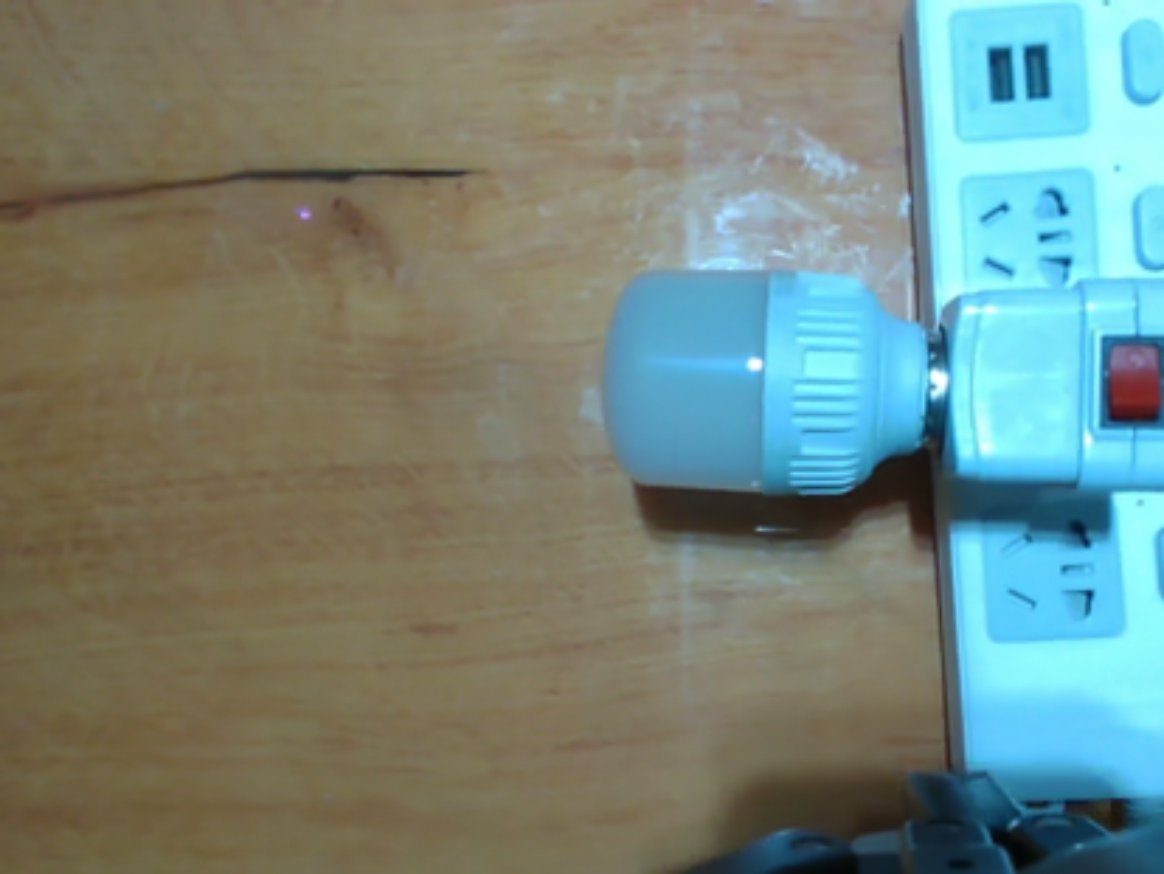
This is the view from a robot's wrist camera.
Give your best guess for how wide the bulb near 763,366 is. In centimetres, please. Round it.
Looks like 5 cm.
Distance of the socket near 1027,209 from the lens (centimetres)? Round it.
It's about 32 cm away.
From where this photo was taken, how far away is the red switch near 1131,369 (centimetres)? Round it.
I'd estimate 25 cm.
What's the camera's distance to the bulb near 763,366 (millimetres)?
260 mm.
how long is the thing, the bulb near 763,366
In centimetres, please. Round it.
Looks like 7 cm.
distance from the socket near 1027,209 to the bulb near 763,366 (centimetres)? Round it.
I'd say 10 cm.
